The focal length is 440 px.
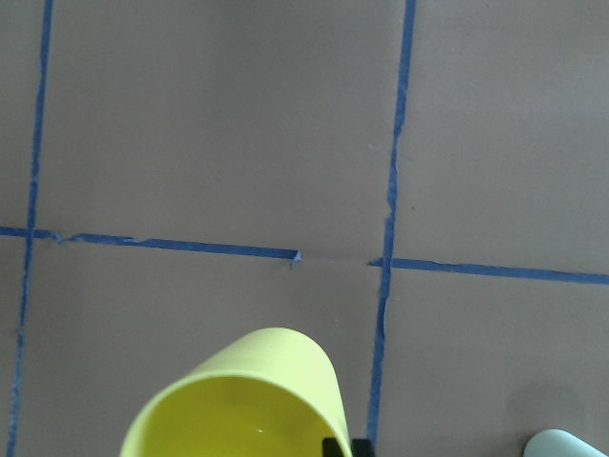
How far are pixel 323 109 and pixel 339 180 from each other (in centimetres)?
7.7

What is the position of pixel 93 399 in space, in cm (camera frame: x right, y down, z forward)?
(-23.3, 18.9, 48.2)

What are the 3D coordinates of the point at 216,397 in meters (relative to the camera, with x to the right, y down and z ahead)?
(-0.039, 0.075, 0.194)

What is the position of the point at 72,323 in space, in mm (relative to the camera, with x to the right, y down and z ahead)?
(-258, 106, 486)

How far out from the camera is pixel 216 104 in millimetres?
472

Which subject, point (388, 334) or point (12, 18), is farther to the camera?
point (12, 18)

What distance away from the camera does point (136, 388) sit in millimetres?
476

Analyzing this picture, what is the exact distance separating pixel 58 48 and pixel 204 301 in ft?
1.08

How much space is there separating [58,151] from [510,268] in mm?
498

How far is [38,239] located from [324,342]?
1.106 feet

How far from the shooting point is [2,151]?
0.50 metres

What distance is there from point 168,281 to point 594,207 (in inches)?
17.23

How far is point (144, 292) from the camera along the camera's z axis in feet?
1.57

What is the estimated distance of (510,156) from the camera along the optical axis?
437 millimetres

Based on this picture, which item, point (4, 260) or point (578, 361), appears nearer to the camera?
point (578, 361)

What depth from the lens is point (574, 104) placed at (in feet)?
1.41

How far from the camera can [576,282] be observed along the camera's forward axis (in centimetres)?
42.7

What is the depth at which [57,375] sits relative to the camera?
19.16 inches

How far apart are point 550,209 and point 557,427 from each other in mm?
212

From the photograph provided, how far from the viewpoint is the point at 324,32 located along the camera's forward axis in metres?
0.46
